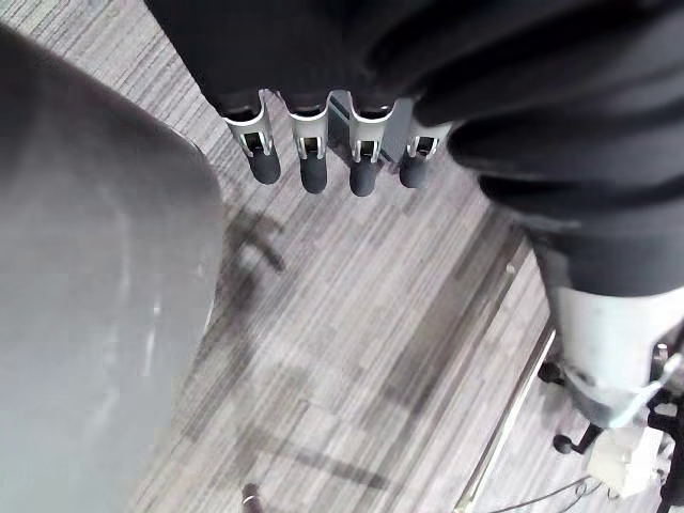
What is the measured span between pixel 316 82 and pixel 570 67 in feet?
0.179

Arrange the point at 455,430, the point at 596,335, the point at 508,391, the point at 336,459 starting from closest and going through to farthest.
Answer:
the point at 596,335 < the point at 336,459 < the point at 455,430 < the point at 508,391

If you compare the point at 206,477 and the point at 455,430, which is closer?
the point at 206,477

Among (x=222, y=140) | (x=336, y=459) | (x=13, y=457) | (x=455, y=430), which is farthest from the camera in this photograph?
(x=455, y=430)

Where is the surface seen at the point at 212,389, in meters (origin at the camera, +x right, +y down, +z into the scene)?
(-0.256, 0.227, 0.599)

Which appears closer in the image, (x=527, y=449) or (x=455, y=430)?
(x=455, y=430)

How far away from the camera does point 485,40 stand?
5.1 cm

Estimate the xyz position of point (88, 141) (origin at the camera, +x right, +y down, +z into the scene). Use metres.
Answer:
(-0.062, -0.029, 0.077)

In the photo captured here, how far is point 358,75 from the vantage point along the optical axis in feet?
0.245

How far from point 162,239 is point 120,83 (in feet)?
1.815

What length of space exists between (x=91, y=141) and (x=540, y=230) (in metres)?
0.106

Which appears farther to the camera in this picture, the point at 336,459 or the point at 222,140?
the point at 336,459

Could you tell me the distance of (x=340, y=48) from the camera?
0.067m

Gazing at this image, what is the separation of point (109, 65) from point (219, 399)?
0.569m

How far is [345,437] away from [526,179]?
0.784 m

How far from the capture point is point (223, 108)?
10.3 centimetres

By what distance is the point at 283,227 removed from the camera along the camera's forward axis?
2.044 ft

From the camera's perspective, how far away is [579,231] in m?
0.066

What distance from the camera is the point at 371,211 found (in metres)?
0.698

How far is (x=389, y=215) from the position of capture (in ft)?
2.360

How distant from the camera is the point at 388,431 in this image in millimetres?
787

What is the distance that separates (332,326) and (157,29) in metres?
0.589

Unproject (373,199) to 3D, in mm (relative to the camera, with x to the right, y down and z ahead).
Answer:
(48, -143, 697)
